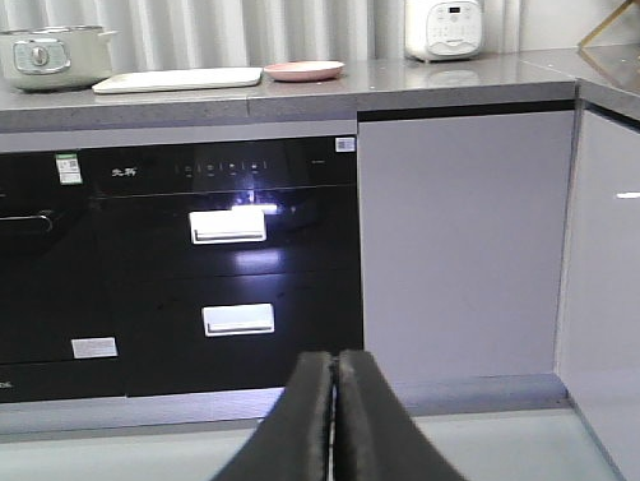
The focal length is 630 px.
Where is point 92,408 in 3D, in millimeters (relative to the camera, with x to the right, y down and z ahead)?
(-562, 417, 1596)

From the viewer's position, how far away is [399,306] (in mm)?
1489

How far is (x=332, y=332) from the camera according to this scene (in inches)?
59.71

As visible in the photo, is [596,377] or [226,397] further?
[226,397]

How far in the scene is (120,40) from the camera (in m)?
1.884

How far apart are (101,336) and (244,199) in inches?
19.03

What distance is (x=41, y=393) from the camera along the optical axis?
1568 mm

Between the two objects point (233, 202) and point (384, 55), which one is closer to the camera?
point (233, 202)

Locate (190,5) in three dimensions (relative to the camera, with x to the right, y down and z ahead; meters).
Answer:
(-0.365, -0.664, 1.816)

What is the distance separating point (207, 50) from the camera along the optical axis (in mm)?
1892

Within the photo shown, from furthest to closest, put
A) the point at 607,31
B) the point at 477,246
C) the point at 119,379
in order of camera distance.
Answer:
the point at 607,31, the point at 119,379, the point at 477,246

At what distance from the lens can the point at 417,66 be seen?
164.0cm

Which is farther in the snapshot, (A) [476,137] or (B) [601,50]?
(B) [601,50]

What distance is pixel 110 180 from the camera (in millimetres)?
1366

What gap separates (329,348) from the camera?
1.533 metres

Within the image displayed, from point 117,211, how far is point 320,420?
137.6 centimetres

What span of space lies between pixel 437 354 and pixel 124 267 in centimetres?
76.4

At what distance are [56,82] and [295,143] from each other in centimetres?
58.4

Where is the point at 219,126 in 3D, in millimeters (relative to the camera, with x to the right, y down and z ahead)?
(-206, -235, 1321)

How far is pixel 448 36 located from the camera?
5.421ft

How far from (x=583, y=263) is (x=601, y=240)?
0.105m

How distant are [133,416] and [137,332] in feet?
0.812

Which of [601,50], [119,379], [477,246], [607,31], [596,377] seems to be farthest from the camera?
[607,31]
